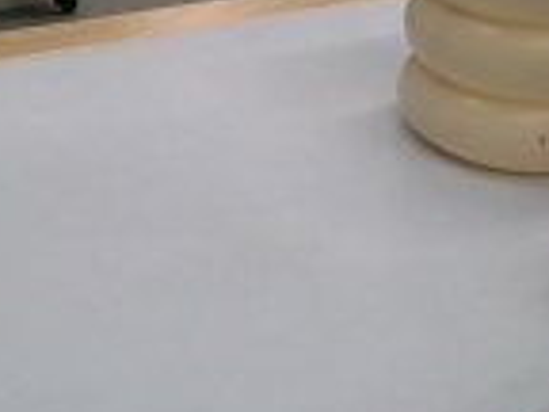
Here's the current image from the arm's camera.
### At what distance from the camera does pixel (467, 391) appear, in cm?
about 25.0 centimetres

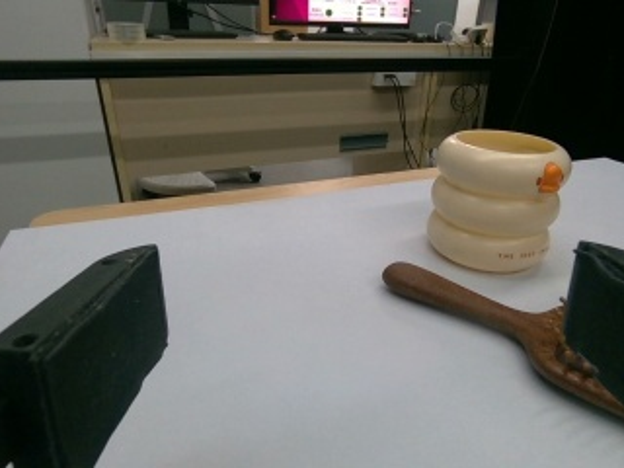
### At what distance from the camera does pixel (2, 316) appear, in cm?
about 28.6 centimetres

